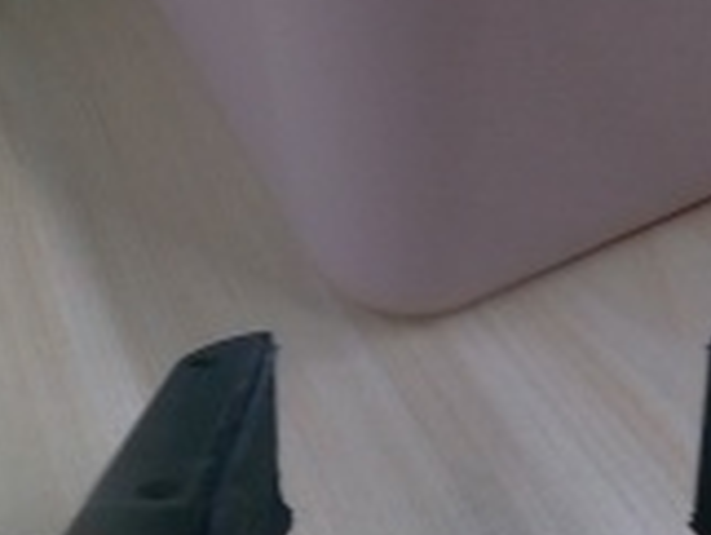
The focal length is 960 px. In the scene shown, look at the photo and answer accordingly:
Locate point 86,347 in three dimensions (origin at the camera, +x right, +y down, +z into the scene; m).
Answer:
(-0.048, 0.015, 0.176)

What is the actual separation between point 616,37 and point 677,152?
35 mm

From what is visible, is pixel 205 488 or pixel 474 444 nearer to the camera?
pixel 205 488

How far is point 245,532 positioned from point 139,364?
95mm

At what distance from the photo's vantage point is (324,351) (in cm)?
16.8

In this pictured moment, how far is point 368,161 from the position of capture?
14.2cm

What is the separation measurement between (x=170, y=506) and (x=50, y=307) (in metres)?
0.121

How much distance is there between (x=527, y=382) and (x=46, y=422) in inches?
3.25

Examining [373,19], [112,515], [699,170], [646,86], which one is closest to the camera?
[112,515]

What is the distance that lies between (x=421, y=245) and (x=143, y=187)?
2.76 inches

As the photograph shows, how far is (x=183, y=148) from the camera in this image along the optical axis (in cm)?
20.4

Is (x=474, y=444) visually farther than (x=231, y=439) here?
Yes

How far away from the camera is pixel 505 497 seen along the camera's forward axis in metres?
0.148

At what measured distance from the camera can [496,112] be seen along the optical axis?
0.452ft

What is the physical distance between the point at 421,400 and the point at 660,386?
0.131ft

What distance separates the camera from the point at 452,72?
0.424 feet

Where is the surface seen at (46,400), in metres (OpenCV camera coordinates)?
(-0.054, 0.023, 0.169)

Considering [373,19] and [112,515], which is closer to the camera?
[112,515]

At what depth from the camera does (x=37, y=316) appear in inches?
7.12

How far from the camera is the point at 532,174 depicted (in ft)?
0.494

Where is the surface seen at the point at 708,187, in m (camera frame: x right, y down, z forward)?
(0.066, -0.015, 0.178)

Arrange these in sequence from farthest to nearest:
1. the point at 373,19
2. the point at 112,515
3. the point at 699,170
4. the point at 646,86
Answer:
the point at 699,170 > the point at 646,86 > the point at 373,19 > the point at 112,515

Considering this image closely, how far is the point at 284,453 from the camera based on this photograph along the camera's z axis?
0.158 meters
